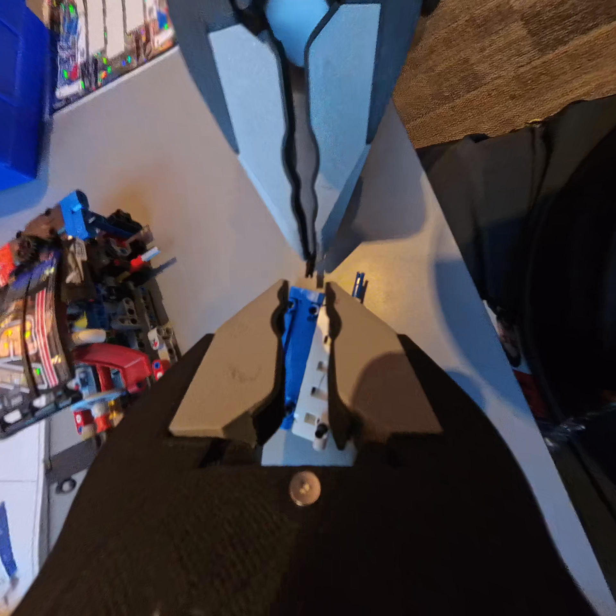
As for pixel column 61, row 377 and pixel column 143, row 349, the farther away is pixel column 143, row 349.
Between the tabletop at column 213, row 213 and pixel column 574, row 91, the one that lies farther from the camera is pixel column 574, row 91.
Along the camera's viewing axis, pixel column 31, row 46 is 10.4 inches out.
